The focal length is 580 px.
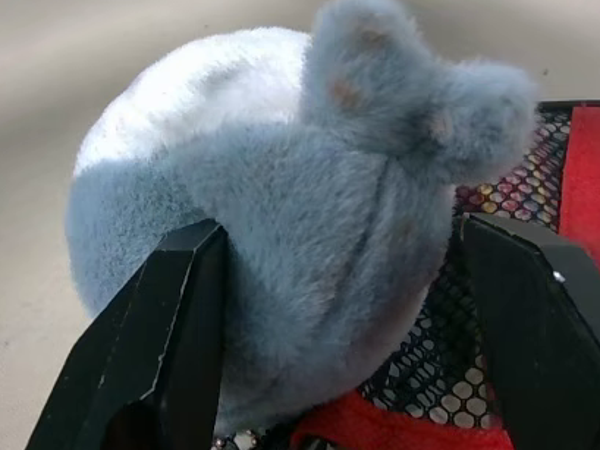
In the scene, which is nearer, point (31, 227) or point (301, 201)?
point (301, 201)

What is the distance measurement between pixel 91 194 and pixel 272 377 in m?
0.05

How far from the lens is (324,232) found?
85mm

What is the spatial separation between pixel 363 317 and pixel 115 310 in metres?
0.04

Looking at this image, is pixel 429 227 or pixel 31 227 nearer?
pixel 429 227

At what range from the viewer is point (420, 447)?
0.12 metres

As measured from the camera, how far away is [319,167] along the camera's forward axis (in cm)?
8.5

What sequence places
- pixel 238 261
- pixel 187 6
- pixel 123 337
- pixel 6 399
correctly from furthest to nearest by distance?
pixel 187 6, pixel 6 399, pixel 238 261, pixel 123 337

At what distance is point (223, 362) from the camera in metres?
0.10

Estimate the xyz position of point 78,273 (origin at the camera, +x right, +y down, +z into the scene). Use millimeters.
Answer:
(-42, 9, 109)

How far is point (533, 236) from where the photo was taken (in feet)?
0.28

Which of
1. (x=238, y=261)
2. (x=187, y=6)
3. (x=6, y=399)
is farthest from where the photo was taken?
(x=187, y=6)

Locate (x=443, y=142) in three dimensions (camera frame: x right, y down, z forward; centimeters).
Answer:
(2.0, -1.2, 8.1)

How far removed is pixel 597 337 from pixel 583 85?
166mm

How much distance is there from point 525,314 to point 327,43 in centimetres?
4.7

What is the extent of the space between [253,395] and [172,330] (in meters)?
0.04

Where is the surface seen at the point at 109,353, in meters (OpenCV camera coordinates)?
(-0.022, 0.015, 0.067)

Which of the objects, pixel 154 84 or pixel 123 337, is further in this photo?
pixel 154 84

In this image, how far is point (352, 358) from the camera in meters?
0.10

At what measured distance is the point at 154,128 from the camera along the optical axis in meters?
0.10

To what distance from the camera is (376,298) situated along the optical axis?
90mm

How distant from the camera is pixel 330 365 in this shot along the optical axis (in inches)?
3.75
